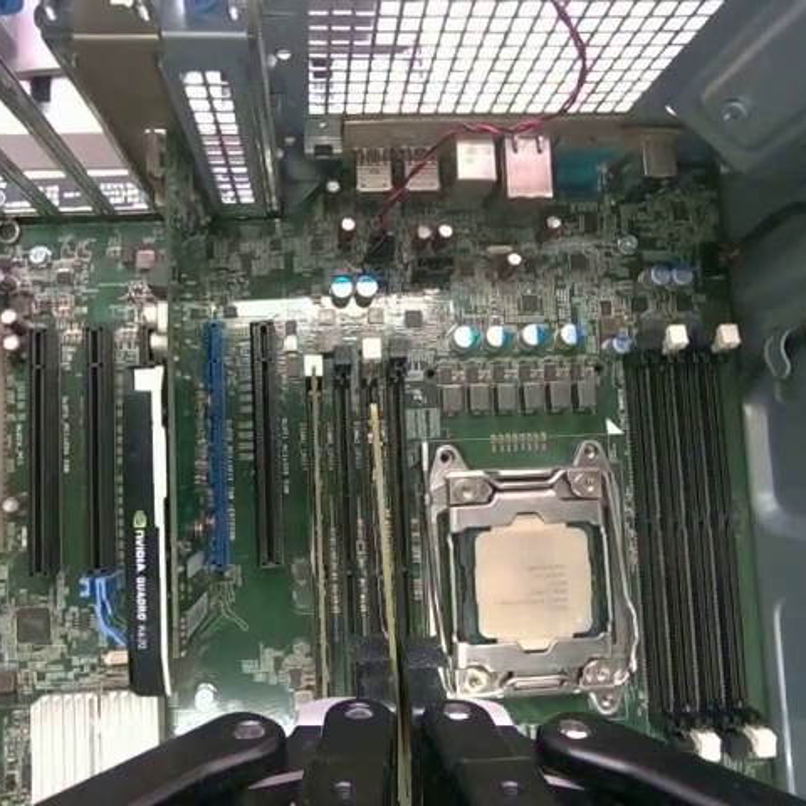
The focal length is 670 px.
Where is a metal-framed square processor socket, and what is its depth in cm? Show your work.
Location: (529, 600)
Endpoints: (527, 469), (535, 694)
Span in the image = sqrt((535 - 527)**2 + (694 - 469)**2) = 225 px
Real span ~ 8.3 cm
Distance = focal length * real span / span in the image = 670 * 8.3 / 225 = 24.7 cm
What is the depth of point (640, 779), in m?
0.096
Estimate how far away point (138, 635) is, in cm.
17.5
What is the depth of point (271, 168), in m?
0.220
